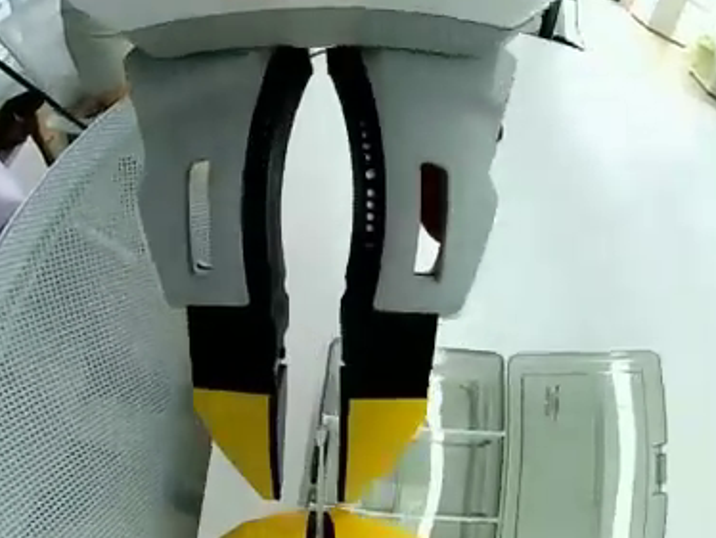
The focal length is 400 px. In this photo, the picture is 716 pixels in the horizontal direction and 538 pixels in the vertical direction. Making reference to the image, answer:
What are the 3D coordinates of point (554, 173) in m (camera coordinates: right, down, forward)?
(0.227, -0.116, 0.419)

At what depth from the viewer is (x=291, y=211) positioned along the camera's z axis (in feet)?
1.243

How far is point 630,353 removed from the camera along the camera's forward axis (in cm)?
23.6

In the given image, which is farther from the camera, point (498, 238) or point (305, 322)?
point (498, 238)

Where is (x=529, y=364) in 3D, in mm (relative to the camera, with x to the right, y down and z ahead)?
(120, 62, 257)

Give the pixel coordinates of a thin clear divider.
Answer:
(326, 439)

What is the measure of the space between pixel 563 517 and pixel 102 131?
400 millimetres

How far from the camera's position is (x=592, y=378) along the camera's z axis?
0.238m

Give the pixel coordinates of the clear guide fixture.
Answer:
(456, 477)

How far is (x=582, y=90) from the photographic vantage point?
53.6 centimetres

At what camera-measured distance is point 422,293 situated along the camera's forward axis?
9.5 centimetres

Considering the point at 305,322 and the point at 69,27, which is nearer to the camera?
the point at 305,322

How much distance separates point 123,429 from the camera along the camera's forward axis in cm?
22.1

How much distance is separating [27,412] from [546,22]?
107.0 centimetres

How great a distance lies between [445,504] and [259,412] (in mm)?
176

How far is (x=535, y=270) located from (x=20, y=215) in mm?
403

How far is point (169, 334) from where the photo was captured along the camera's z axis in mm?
280

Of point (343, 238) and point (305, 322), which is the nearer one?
point (305, 322)

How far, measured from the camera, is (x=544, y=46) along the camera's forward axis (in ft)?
2.010
